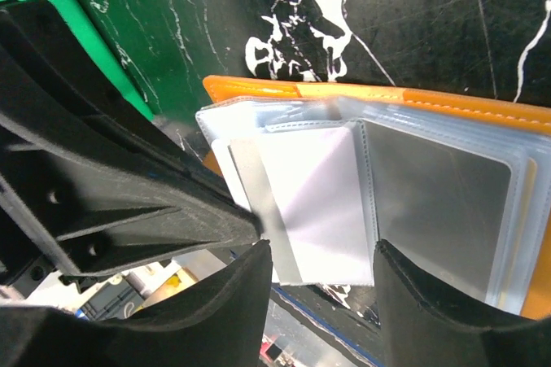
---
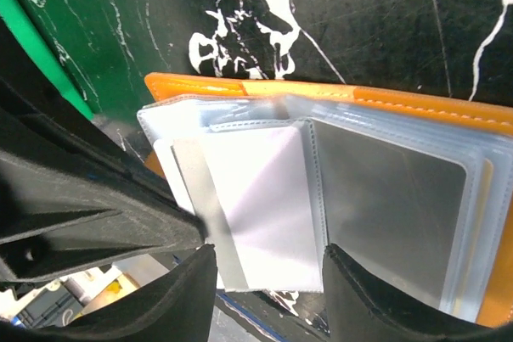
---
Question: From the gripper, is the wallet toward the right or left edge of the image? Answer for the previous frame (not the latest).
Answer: Right.

